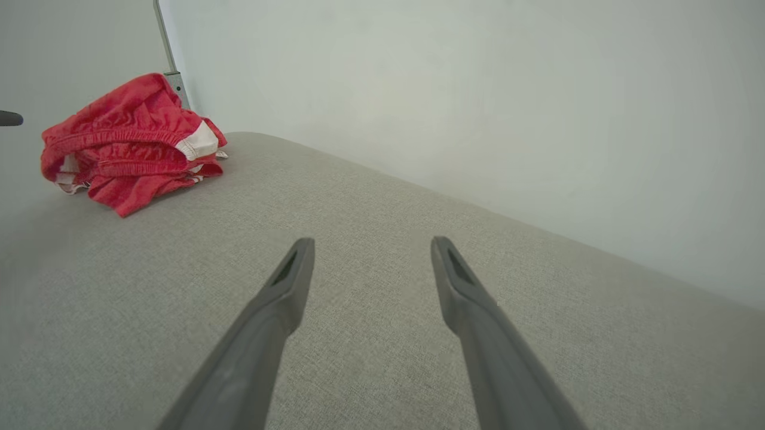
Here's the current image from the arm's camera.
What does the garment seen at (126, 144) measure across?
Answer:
~12.4 cm
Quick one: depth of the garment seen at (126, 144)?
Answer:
~31.4 cm
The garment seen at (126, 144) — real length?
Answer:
~19.8 cm
